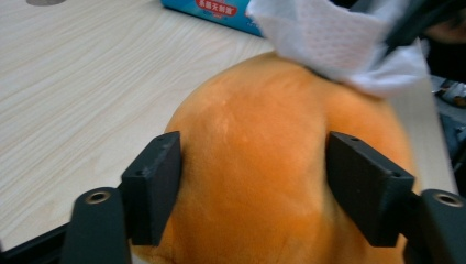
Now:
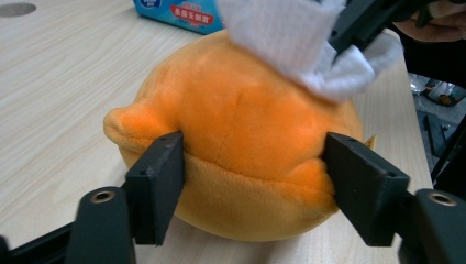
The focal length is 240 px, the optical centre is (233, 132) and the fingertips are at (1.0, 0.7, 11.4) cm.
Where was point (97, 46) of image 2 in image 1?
[125, 34]
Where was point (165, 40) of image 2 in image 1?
[189, 30]
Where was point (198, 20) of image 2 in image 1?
[222, 11]
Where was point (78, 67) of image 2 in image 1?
[109, 53]
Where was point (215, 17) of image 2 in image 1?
[239, 8]
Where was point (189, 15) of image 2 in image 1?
[213, 7]
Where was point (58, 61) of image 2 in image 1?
[90, 47]
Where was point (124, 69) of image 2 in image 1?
[153, 56]
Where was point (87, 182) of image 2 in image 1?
[124, 156]
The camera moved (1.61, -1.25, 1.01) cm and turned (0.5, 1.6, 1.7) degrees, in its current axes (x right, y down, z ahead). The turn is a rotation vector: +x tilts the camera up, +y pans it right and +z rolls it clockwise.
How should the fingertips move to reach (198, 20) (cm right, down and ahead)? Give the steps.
Same point in image 1: (222, 11)
Lens distortion: small
Without the rotation = (222, 11) rotated by (-0.5, -1.6, -1.7) degrees = (212, 14)
Parallax in x = 212 - 198 = 14 px
Pixels from centre = 212 - 233 = -21 px
Depth = (focal length × move right - pixels from centre × move ahead) / parallax = (240 × 1.61 - (-21) × 1.01) / 14 = (386.4 - (-21.21)) / 14 = 407.61 / 14 = 29.1 cm
Right of the camera = (x - centre x) × depth / focal length = (198 - 233) × 29.1 / 240 = -4.2 cm
Down from the camera = (y - centre y) × depth / focal length = (20 - 132) × 29.1 / 240 = -13.6 cm
Offset = (right, down, depth) - fingertips = (-4.2, -13.6, 29.1) - (1.0, 0.7, 11.4) = (-5.2, -14.3, 17.7) cm
Is that point where the fingertips would close? no
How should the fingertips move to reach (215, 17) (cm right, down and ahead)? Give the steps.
Same point in image 1: (239, 8)
Lens distortion: small
Without the rotation = (239, 8) rotated by (-0.5, -1.6, -1.7) degrees = (229, 11)
Parallax in x = 229 - 215 = 14 px
Pixels from centre = 229 - 233 = -4 px
Depth = (focal length × move right - pixels from centre × move ahead) / parallax = (240 × 1.61 - (-4) × 1.01) / 14 = (386.4 - (-4.04)) / 14 = 390.44 / 14 = 27.9 cm
Right of the camera ≈ -2.0 cm
Down from the camera ≈ -13.5 cm
Offset = (right, down, depth) - fingertips = (-2.0, -13.5, 27.9) - (1.0, 0.7, 11.4) = (-3.0, -14.2, 16.5) cm
Is that point where the fingertips would close? no
